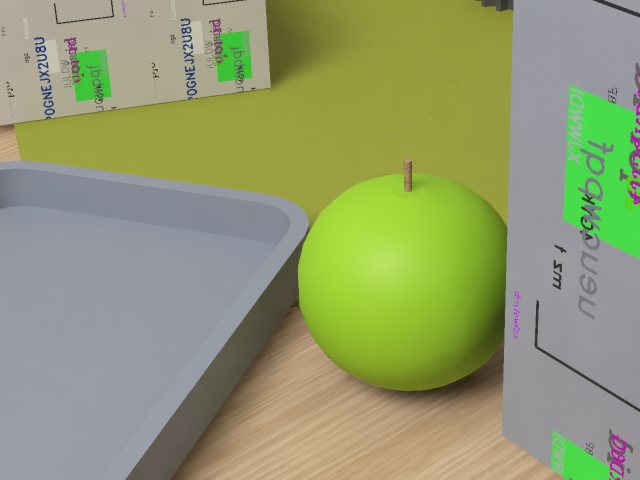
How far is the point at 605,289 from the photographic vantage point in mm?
388

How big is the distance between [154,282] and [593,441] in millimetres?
179

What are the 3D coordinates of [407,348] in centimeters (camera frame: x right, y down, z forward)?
(2.6, 3.2, 43.9)

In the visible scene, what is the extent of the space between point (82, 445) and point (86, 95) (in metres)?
0.242

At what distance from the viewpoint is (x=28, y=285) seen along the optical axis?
1.726 ft

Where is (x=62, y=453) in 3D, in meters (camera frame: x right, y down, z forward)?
(-0.077, 0.064, 0.442)

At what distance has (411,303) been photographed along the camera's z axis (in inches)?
17.06

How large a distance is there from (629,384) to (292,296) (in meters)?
0.152

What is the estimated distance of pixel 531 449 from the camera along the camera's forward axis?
0.439 meters

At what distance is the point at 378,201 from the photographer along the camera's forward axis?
17.66 inches

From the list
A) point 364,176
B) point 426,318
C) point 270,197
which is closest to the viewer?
point 426,318

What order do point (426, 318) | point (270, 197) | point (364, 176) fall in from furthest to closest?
point (364, 176)
point (270, 197)
point (426, 318)

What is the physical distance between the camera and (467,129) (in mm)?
627

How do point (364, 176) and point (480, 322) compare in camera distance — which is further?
point (364, 176)

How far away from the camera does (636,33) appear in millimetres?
349

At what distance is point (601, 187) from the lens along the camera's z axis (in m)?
0.376

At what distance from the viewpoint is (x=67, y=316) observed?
1.665ft

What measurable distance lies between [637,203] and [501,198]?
207 mm

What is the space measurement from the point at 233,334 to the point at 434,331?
6.8 cm

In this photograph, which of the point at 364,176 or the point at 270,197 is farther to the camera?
the point at 364,176

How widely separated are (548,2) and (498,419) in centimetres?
14.5

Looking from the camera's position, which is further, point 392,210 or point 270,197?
point 270,197

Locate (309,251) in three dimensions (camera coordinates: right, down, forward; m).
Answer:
(-0.003, 0.004, 0.456)
